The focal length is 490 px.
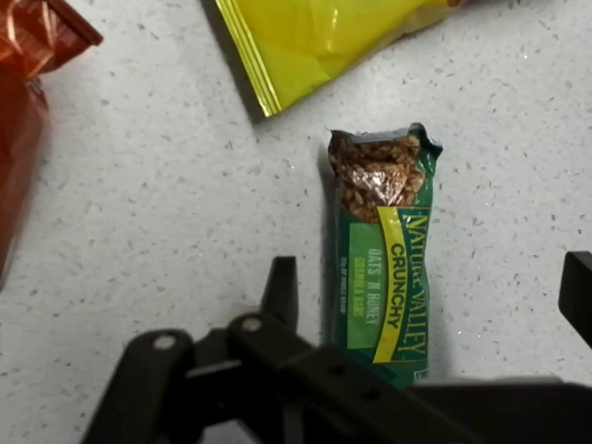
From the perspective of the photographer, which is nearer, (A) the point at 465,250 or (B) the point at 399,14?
(B) the point at 399,14

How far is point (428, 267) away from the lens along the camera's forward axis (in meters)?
0.24

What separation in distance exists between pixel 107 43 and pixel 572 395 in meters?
0.20

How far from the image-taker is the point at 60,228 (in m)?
0.21

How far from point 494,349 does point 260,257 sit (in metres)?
0.13

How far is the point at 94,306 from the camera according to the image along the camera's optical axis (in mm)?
221

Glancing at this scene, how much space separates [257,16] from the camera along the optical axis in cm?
19.8

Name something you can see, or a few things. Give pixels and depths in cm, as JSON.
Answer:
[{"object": "green packet", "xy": [384, 284], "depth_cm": 21.2}]

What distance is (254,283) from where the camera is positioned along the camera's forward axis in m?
0.23

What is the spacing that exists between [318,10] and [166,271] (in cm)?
12.6

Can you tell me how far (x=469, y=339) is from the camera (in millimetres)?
244

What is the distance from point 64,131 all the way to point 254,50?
0.279 ft

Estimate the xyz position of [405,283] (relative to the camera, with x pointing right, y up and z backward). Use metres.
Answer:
(0.048, -0.027, -0.211)

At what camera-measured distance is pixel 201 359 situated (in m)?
0.12

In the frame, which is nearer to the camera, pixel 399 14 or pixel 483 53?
pixel 399 14

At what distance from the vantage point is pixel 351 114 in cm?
22.3

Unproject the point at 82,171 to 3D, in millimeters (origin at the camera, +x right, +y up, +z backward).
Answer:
(-88, 21, -214)
